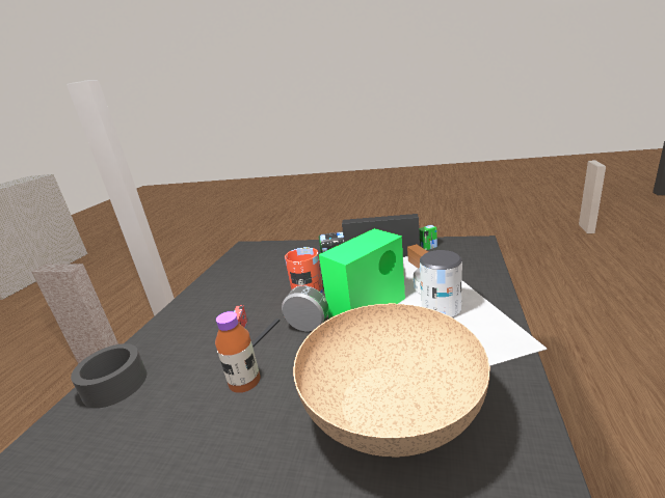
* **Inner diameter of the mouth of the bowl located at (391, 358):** 24.6cm
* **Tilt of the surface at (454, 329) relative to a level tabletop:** 82°
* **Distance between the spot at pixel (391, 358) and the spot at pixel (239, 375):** 23.7cm
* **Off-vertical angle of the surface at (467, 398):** 45°
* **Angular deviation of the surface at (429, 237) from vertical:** 0°
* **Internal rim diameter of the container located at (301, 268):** 6.8cm
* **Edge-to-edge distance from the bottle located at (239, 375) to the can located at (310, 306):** 11.0cm
